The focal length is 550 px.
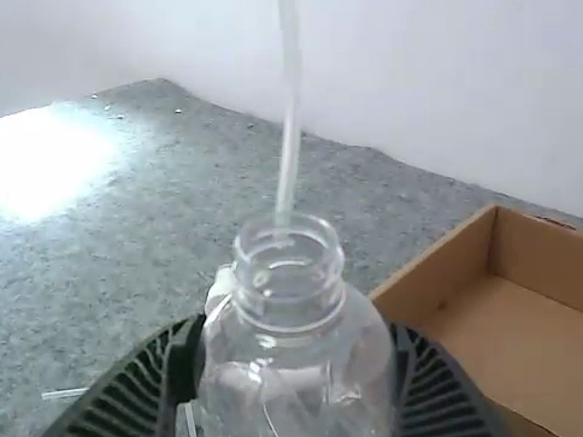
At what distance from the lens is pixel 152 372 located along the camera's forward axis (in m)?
0.105

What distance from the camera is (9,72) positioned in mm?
1119

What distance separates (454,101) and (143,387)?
1.529ft

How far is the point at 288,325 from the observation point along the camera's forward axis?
0.104 m

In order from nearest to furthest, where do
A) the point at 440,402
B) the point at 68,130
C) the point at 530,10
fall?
the point at 440,402 < the point at 530,10 < the point at 68,130

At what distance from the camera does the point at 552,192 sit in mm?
493

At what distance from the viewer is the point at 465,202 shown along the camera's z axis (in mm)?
506

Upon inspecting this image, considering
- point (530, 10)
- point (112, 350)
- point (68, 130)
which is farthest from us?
point (68, 130)

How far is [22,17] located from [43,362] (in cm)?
88.6

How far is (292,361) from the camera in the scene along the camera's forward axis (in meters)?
0.105

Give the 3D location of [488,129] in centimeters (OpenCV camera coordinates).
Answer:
(17.7, -8.0, 50.1)

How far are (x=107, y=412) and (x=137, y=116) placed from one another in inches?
22.72

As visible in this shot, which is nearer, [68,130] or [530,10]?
[530,10]

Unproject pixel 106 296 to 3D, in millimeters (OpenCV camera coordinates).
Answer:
(-121, 51, 354)

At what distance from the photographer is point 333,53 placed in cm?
57.2

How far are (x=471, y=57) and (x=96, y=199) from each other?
1.130ft

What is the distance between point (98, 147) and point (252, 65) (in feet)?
0.715

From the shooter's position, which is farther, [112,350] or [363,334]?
[112,350]

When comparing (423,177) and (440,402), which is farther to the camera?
(423,177)

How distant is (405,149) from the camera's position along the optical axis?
1.857ft

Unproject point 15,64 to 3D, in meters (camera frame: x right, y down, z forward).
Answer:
(-0.557, -0.311, 1.081)

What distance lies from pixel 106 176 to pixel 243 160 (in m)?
0.130

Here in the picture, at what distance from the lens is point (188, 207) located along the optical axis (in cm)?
45.3
